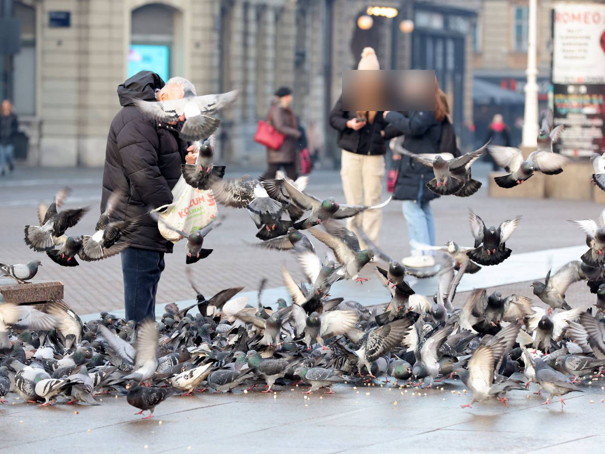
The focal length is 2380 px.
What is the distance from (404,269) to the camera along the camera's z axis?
46.4 feet

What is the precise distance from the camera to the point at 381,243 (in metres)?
28.7

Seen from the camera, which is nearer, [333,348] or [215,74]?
[333,348]

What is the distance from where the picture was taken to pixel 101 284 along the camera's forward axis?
2254 centimetres

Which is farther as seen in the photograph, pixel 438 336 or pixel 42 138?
pixel 42 138

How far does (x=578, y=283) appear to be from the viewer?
2174 cm

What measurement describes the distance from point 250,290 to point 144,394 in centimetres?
963

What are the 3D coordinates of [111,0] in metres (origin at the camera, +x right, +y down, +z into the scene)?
(-5.44, -6.46, 67.74)

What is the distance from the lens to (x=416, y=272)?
50.9ft

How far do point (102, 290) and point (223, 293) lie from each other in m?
4.67

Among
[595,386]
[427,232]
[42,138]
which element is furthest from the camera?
[42,138]

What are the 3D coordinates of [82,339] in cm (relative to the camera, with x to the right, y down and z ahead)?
(-146, 75, 1572)

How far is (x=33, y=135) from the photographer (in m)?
67.7

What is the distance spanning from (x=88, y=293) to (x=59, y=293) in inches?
185

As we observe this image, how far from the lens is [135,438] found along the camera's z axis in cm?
1115

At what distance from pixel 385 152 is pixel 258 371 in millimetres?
11342

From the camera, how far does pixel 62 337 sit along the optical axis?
1554cm

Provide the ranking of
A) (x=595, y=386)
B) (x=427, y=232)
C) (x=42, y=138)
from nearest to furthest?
(x=595, y=386)
(x=427, y=232)
(x=42, y=138)

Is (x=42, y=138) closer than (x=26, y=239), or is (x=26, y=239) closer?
(x=26, y=239)

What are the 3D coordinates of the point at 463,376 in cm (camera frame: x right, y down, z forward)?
(88, 81, 1295)

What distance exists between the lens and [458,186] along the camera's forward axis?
15.9m

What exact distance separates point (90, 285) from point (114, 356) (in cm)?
822

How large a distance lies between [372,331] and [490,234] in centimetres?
132
